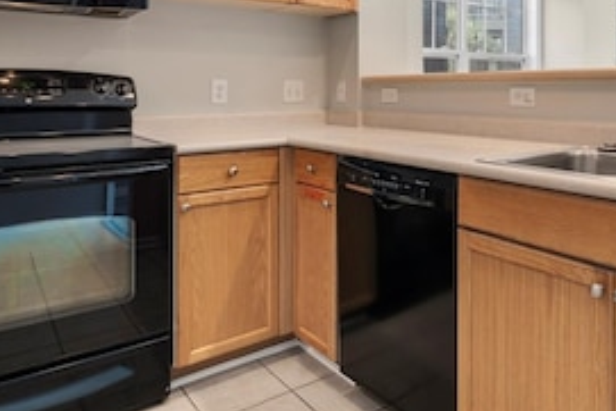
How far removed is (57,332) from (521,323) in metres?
1.41

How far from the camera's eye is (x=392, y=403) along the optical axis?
1.92 m

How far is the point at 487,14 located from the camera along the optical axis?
4.48 m

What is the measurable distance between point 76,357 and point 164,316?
275mm

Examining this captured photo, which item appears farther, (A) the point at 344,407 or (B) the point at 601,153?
(A) the point at 344,407

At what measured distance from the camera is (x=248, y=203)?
2.28 meters

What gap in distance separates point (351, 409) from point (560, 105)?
1.29m

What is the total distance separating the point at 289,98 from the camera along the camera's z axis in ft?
9.81

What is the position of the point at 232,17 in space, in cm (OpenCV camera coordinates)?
(-34, -92, 276)

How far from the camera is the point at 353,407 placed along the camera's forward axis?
6.91ft

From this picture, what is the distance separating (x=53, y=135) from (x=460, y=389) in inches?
67.9

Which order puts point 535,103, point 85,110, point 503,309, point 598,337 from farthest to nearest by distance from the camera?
point 85,110, point 535,103, point 503,309, point 598,337

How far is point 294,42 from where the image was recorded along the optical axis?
2.94 m

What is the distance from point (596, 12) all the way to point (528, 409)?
169 inches

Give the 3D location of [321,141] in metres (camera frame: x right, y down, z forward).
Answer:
(0.07, -0.25, 2.12)

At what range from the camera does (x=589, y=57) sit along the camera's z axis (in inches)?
177

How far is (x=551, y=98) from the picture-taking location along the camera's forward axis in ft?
6.38

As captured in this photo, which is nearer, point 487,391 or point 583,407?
point 583,407

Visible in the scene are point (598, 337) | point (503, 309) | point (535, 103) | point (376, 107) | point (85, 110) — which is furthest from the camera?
point (376, 107)

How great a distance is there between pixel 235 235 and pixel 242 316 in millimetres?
321

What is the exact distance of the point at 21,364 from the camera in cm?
197

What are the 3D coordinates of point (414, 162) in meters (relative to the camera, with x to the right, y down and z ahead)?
(0.32, -0.13, 1.65)

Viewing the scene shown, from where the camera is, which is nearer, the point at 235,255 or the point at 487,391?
the point at 487,391
